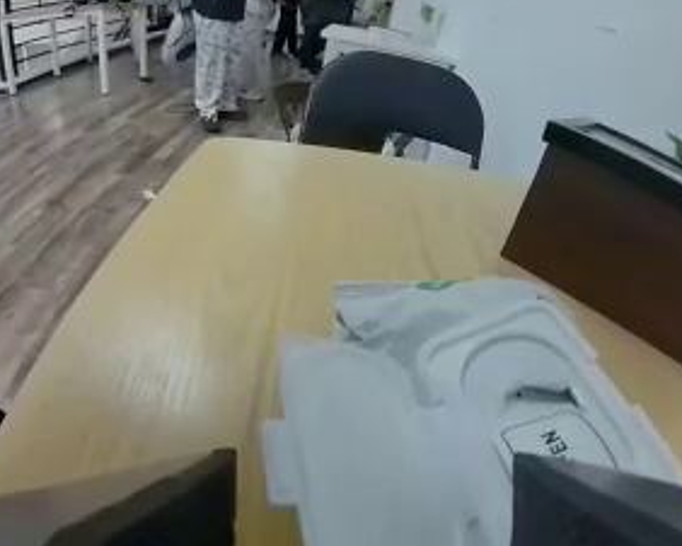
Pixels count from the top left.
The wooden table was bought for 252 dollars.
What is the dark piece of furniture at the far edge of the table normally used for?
It is a chair, which is normally used for sitting on.
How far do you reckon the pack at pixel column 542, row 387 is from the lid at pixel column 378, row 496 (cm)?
7.2 centimetres
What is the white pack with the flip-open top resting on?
The white pack is resting on the light wooden table.
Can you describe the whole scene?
A light wooden table holds a white pack with its plastic lid open and a dark brown box-like object to the right. A dark chair stands at the far side of the table, and the gripper's dark fingers show at the bottom edge. In the background, people are standing on a wood-look floor near white tables and a pale wall.
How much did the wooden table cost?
252 dollars
